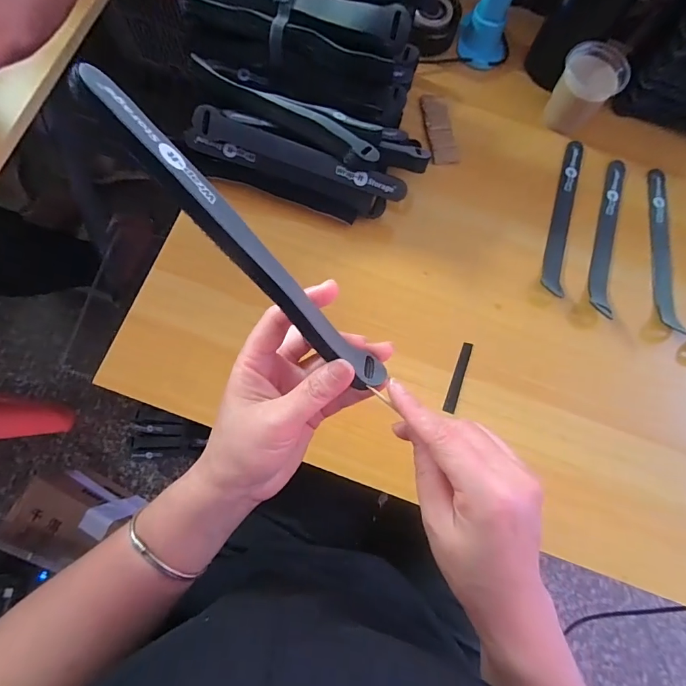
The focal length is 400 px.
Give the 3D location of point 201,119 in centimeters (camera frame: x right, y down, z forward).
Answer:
(-13.1, -20.7, 36.8)

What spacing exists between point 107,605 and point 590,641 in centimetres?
98.7

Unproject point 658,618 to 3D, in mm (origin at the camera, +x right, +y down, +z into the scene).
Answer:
(669, 583, 842)

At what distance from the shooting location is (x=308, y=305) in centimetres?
22.4

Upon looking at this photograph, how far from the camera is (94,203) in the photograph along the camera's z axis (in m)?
0.744

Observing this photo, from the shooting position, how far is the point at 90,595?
23.7 cm

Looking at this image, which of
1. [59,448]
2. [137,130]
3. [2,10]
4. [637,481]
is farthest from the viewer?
[59,448]

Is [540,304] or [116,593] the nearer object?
[116,593]

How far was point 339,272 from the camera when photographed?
439mm

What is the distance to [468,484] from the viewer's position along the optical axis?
20.4cm

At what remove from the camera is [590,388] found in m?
0.411

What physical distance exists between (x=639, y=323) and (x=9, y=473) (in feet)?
3.596

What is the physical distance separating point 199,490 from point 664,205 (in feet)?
1.848

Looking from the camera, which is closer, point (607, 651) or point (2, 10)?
point (2, 10)

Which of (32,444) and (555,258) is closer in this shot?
(555,258)

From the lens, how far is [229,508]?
0.778 ft

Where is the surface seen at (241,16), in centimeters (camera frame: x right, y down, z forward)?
(-9.7, -31.2, 38.0)

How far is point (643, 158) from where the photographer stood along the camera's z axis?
0.479m

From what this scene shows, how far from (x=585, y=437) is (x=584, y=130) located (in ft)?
1.168

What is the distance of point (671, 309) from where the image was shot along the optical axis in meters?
0.418

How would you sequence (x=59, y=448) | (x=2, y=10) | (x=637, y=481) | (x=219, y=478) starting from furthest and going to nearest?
(x=59, y=448) > (x=637, y=481) > (x=2, y=10) > (x=219, y=478)

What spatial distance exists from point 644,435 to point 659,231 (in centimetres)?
23.2

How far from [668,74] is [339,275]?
0.441m
